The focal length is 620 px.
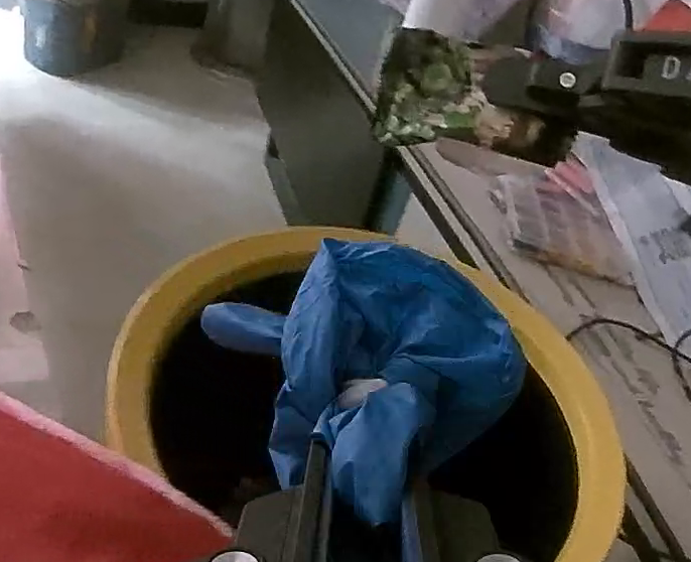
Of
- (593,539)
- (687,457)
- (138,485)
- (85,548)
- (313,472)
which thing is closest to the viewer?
(313,472)

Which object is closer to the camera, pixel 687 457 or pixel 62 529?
pixel 62 529

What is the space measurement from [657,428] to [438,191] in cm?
34.4

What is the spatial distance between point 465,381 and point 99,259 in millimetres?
1053

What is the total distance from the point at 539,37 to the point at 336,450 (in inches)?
42.29

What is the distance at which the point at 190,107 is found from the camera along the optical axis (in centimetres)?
155.6

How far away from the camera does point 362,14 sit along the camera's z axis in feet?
3.584

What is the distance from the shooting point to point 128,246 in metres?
1.107

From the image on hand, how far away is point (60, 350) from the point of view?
890mm

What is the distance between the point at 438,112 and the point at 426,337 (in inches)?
4.46

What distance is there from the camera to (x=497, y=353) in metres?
0.127

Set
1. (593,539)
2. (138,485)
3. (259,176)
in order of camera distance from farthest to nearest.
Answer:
(259,176) → (593,539) → (138,485)

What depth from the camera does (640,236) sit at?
2.004ft

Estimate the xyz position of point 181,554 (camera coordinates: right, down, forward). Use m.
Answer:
(-0.046, 0.075, 0.154)

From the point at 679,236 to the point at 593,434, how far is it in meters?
0.381

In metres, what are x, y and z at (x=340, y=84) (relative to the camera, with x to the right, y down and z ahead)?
(-0.008, -0.291, 0.885)

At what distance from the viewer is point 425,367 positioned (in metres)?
0.123

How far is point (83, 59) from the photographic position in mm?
1554

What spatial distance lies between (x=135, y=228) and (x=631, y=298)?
2.976ft

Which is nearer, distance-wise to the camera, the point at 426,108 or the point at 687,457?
the point at 426,108

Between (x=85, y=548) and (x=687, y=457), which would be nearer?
(x=85, y=548)

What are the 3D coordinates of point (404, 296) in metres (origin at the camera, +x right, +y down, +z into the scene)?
(0.013, 0.003, 0.132)

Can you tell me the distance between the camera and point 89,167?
1261mm
